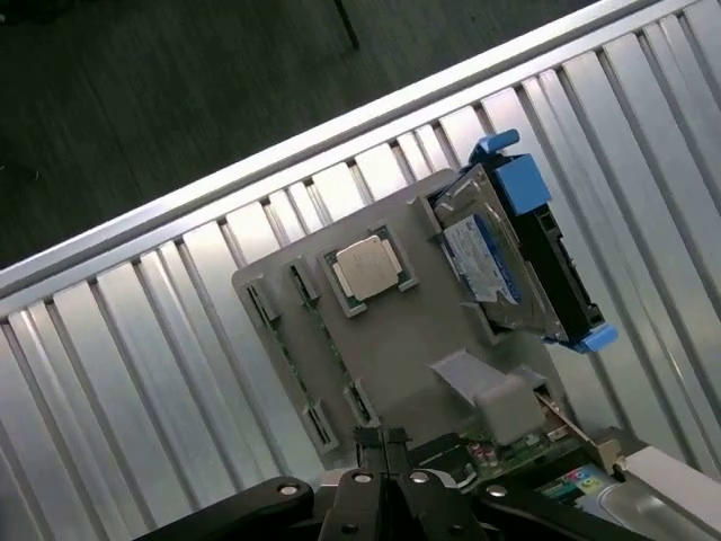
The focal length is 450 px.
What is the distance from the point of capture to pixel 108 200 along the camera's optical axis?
3.967ft

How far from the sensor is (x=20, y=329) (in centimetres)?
36.8

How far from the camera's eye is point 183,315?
37.3cm

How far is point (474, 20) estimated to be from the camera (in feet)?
4.180

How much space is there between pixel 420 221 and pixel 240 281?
15.7 centimetres

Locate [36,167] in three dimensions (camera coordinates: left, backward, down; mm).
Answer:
(894, -1215, -300)

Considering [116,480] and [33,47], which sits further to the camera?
[33,47]

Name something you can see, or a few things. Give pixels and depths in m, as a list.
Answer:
- loose processor [367,267]: 0.353 m
- blue-labelled hard drive [507,241]: 0.231 m
- grey holder tray [393,348]: 0.365 m

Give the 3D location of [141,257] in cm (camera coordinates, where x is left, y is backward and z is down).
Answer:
(18.5, -37.3, -1.5)

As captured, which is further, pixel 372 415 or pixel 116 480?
pixel 116 480

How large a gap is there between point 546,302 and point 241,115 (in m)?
1.187

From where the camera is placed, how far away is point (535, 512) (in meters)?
0.091

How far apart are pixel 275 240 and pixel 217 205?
0.057 m

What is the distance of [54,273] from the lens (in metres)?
0.373

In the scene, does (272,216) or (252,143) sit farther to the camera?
(252,143)

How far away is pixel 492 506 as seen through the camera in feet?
0.312

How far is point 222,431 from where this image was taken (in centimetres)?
37.1

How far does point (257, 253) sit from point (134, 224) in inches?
4.18
